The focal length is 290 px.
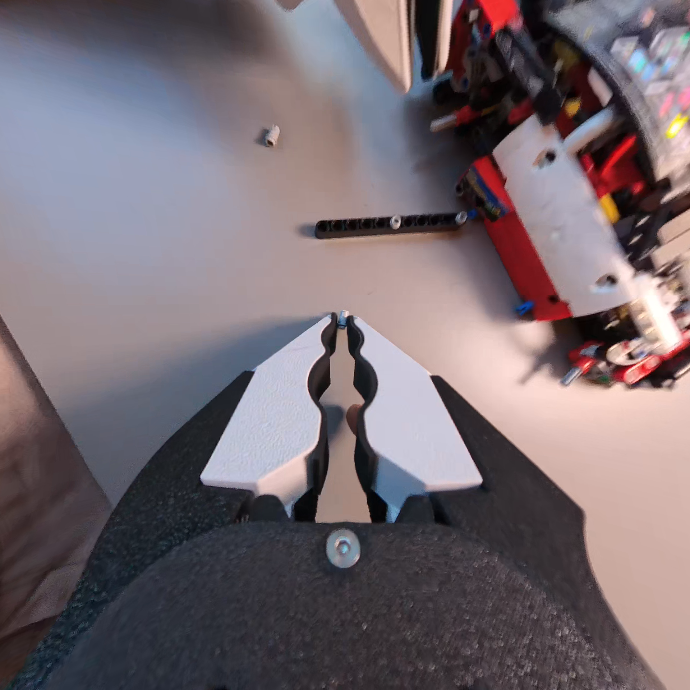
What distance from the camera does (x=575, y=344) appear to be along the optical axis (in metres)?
0.184

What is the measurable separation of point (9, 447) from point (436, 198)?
0.244 meters

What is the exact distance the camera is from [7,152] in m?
0.135

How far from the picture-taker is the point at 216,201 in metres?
0.150

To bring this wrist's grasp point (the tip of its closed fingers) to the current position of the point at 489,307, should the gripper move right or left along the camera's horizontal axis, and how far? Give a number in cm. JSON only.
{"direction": "right", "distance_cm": 8.7}

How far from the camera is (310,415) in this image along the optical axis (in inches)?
3.14

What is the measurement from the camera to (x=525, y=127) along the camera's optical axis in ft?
0.442

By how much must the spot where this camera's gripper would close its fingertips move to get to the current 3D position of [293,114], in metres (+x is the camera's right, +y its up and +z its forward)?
(-0.029, 0.113, 0.007)

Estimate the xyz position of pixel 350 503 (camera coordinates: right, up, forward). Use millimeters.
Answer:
(3, -84, 153)

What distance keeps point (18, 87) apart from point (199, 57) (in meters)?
0.085

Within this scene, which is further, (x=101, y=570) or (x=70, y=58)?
(x=70, y=58)

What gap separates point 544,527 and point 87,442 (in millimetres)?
176

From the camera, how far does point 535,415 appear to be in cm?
17.5

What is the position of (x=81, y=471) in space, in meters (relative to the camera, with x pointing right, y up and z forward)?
(-0.131, -0.063, 0.143)

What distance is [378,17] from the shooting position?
0.093m

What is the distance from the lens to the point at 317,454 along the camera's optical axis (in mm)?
73

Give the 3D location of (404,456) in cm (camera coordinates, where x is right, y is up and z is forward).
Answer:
(1.4, -2.7, 6.9)

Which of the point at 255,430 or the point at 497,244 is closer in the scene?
the point at 255,430

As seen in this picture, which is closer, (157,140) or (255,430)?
(255,430)

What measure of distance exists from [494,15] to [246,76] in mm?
123

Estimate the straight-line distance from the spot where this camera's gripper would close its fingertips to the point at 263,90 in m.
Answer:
0.132

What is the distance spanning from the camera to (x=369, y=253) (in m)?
0.163

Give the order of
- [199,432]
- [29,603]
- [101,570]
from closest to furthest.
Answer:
[101,570] → [199,432] → [29,603]

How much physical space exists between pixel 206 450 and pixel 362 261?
12.5cm

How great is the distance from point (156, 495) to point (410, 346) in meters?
0.133

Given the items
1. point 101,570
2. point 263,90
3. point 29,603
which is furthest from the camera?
point 263,90

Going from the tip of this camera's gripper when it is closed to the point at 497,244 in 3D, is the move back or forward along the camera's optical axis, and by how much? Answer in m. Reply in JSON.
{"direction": "forward", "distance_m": 0.021}
